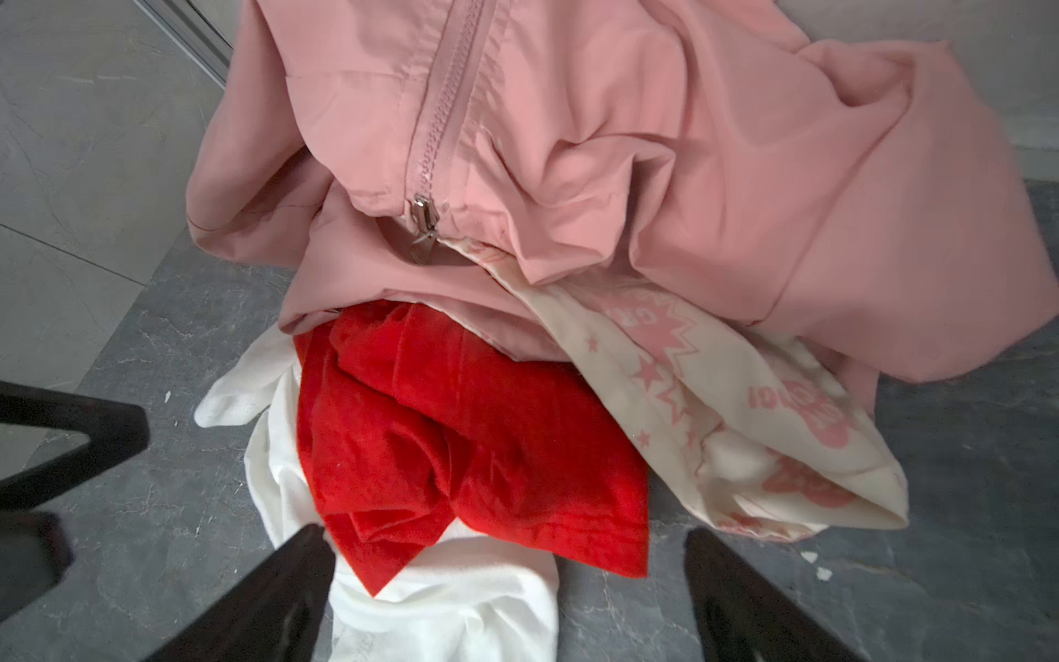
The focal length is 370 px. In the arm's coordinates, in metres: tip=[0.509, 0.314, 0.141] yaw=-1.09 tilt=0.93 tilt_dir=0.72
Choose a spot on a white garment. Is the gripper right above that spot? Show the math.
White garment: pixel (469, 605)
Spot straight below the gripper: (549, 529)
Gap right in the image ≈ -0.047 m
Gap up in the image ≈ -0.032 m
Image right, in the arm's axes = (cos(yaw), sin(yaw)) = (cos(-1.09), sin(-1.09)) = (0.462, -0.887)
Image up, in the arm's axes = (-sin(yaw), cos(yaw)) = (0.887, 0.462)
Move = gap right × image right + gap up × image up = -0.047 × (0.462, -0.887) + (-0.032) × (0.887, 0.462) = (-0.050, 0.027) m
Goal = tip + move = (0.509, 0.314) + (-0.050, 0.027) = (0.459, 0.341) m
Length of the move = √((-0.050)² + 0.027²) = 0.057 m
Lined up (within 0.02 m)? 0.057 ≥ 0.02, so no
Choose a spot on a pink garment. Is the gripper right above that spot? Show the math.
Pink garment: pixel (796, 177)
Spot straight below the gripper: (549, 529)
Gap right in the image ≈ 0.110 m
Gap up in the image ≈ 0.118 m
Image right, in the arm's axes = (cos(yaw), sin(yaw)) = (cos(-1.09), sin(-1.09)) = (0.462, -0.887)
Image up, in the arm's axes = (-sin(yaw), cos(yaw)) = (0.887, 0.462)
Move = gap right × image right + gap up × image up = 0.110 × (0.462, -0.887) + 0.118 × (0.887, 0.462) = (0.155, -0.043) m
Goal = tip + move = (0.509, 0.314) + (0.155, -0.043) = (0.664, 0.271) m
Length of the move = √(0.155² + (-0.043)²) = 0.161 m
Lined up (within 0.02 m)? 0.161 ≥ 0.02, so no
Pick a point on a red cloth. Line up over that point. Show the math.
Red cloth: pixel (439, 431)
Spot straight below the gripper: (549, 529)
Gap right in the image ≈ -0.035 m
Gap up in the image ≈ 0.033 m
Image right, in the arm's axes = (cos(yaw), sin(yaw)) = (cos(-1.09), sin(-1.09)) = (0.462, -0.887)
Image up, in the arm's axes = (-sin(yaw), cos(yaw)) = (0.887, 0.462)
Move = gap right × image right + gap up × image up = -0.035 × (0.462, -0.887) + 0.033 × (0.887, 0.462) = (0.013, 0.046) m
Goal = tip + move = (0.509, 0.314) + (0.013, 0.046) = (0.522, 0.360) m
Length of the move = √(0.013² + 0.046²) = 0.048 m
Lined up to begin with (within 0.02 m)? 0.048 ≥ 0.02, so no
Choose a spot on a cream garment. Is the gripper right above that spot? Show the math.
Cream garment: pixel (752, 437)
Spot straight below the gripper: (549, 529)
Gap right in the image ≈ 0.083 m
Gap up in the image ≈ 0.032 m
Image right, in the arm's axes = (cos(yaw), sin(yaw)) = (cos(-1.09), sin(-1.09)) = (0.462, -0.887)
Image up, in the arm's axes = (-sin(yaw), cos(yaw)) = (0.887, 0.462)
Move = gap right × image right + gap up × image up = 0.083 × (0.462, -0.887) + 0.032 × (0.887, 0.462) = (0.067, -0.059) m
Goal = tip + move = (0.509, 0.314) + (0.067, -0.059) = (0.576, 0.255) m
Length of the move = √(0.067² + (-0.059)²) = 0.089 m
Lined up (within 0.02 m)? 0.089 ≥ 0.02, so no
